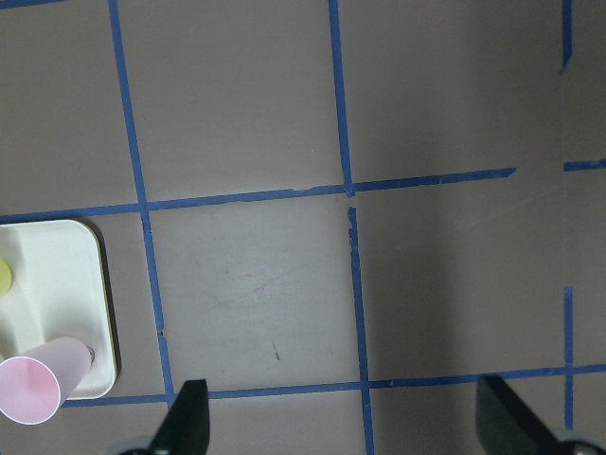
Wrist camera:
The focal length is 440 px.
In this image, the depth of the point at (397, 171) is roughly 49.2 centimeters.
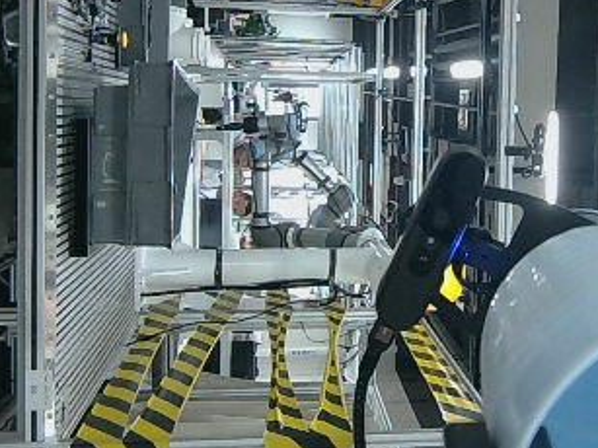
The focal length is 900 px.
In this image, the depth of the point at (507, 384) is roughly 15.3 centimeters.
